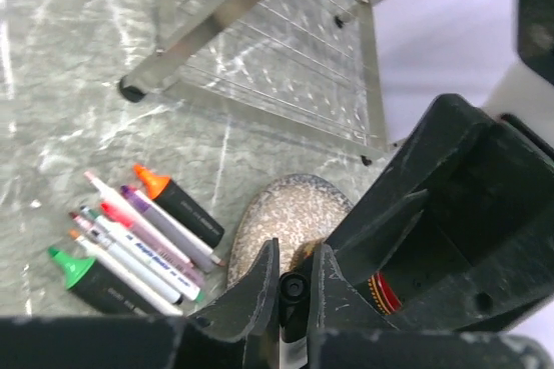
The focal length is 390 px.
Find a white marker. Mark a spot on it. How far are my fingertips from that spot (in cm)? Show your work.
Where the fingertips would meet: pixel (303, 252), depth ≈ 14.9 cm
White marker: pixel (110, 195), depth ≈ 30.0 cm
Forward = object depth - fingertip depth = 30.0 - 14.9 = 15.1 cm
Right of the fingertips ≈ -15.5 cm
Down from the fingertips ≈ -2.5 cm
Total distance = √(forward² + right² + down²) = √(15.1² + (-15.5)² + (-2.5)²) = 21.8 cm
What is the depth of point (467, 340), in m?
0.03
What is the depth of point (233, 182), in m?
0.41
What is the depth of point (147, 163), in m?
0.34
